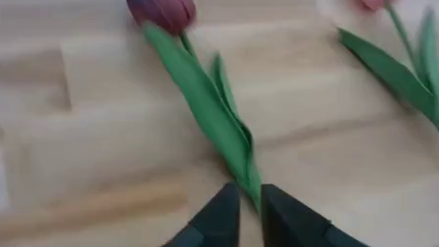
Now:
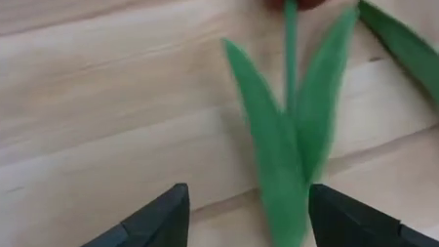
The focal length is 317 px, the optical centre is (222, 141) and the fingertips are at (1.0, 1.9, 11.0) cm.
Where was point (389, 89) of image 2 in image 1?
[365, 86]
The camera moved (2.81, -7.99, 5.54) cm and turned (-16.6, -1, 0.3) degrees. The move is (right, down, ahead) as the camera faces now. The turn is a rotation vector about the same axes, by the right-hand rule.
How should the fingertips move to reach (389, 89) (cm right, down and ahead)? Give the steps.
Match in image 1: (365, 86)
Lens distortion: small
Without the rotation = (365, 86) rotated by (16.6, 1, -0.3) degrees = (386, -19)
Parallax in y = -19 - 89 = -108 px
Pixels from centre = -19 - 141 = -160 px
Depth = (focal length * move down - pixels from centre * move ahead) / parallax = (317 * (-7.99) - (-160) * 5.54) / (-108) = (-2532.83 - (-886.4)) / (-108) = -1646.43 / (-108) = 15.2 cm
Right of the camera = (x - centre x) * depth / focal length = (389 - 222) * 15.2 / 317 = 8.0 cm
Down from the camera = (y - centre y) * depth / focal length = (89 - 141) * 15.2 / 317 = -2.5 cm
From the fingertips = (right, down, depth) - fingertips = (8.0, -2.5, 15.2) - (1.0, 1.9, 11.0) = (7.0, -4.4, 4.2) cm
Between the fingers? no
